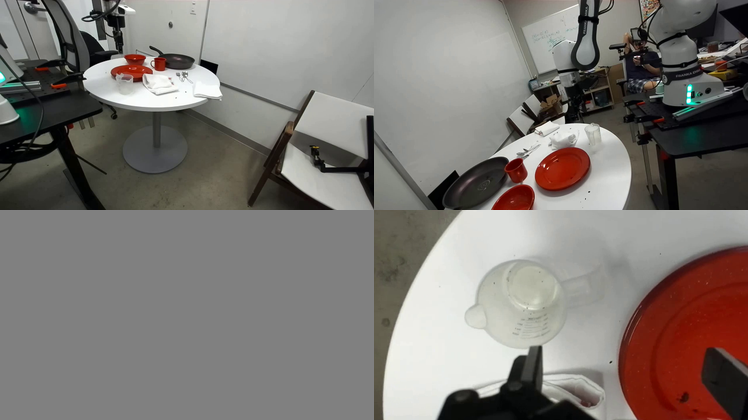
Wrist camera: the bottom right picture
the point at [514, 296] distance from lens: 0.350 metres
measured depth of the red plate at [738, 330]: 0.337 metres
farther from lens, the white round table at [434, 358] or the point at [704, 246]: The white round table at [434, 358]
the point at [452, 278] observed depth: 0.349 metres
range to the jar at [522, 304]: 0.352 metres
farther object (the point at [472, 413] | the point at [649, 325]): The point at [649, 325]
